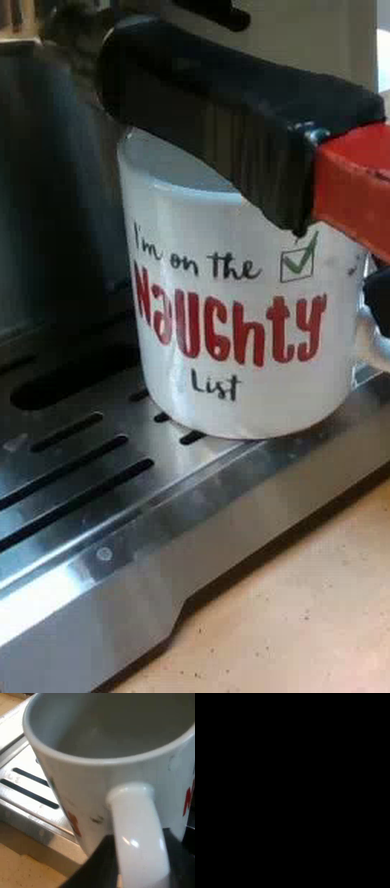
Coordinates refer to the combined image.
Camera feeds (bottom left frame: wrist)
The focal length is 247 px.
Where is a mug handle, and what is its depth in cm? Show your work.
Location: (138, 831)
Opposite edges: (115, 841), (163, 832)
Size in the image = sqrt((163 - 115)^2 + (841 - 832)^2) = 49 px
Physical size: about 1.7 cm
Depth = focal length * physical size / size in the image = 247 * 1.7 / 49 = 8.6 cm
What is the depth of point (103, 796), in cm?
10.4
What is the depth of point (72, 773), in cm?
9.9
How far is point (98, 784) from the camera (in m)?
0.099
